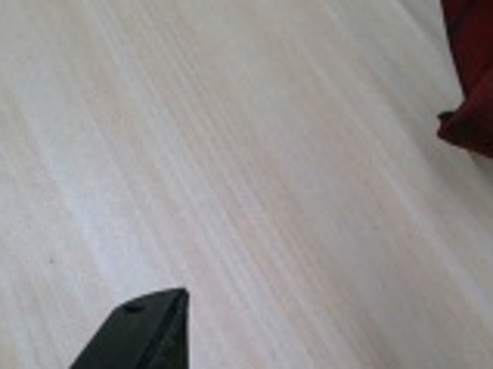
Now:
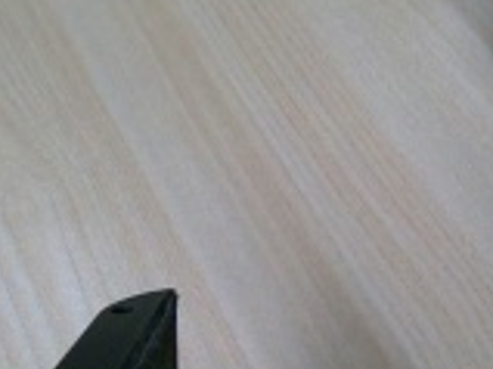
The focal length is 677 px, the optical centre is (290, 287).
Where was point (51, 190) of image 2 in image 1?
[13, 278]
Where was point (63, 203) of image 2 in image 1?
[24, 291]
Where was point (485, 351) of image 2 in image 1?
out of view
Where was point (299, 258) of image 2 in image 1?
[236, 356]
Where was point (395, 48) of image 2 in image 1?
[330, 146]
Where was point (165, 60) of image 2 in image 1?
[115, 149]
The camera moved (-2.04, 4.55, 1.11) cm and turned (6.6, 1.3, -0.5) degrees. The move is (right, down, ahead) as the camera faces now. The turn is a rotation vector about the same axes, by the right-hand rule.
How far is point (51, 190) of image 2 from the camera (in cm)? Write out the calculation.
Same point in image 1: (13, 278)
Lens distortion: small
With the camera's turn undone = (13, 278) rotated by (-6.6, -1.3, 0.5) degrees = (-7, 354)
Parallax in y = 354 - 190 = 164 px
Pixels from centre = 354 - 287 = 67 px
Depth = (focal length · move down - pixels from centre · move ahead) / parallax = (677 · 4.55 - 67 · 1.11) / 164 = (3080.35 - 74.37) / 164 = 3005.98 / 164 = 18.3 cm
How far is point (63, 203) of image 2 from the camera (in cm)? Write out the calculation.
Same point in image 1: (24, 291)
Lens distortion: small
With the camera's turn undone = (24, 291) rotated by (-6.6, -1.3, 0.5) degrees = (4, 367)
Parallax in y = 367 - 203 = 164 px
Pixels from centre = 367 - 287 = 80 px
Depth = (focal length · move down - pixels from centre · move ahead) / parallax = (677 · 4.55 - 80 · 1.11) / 164 = (3080.35 - 88.8) / 164 = 2991.55 / 164 = 18.2 cm
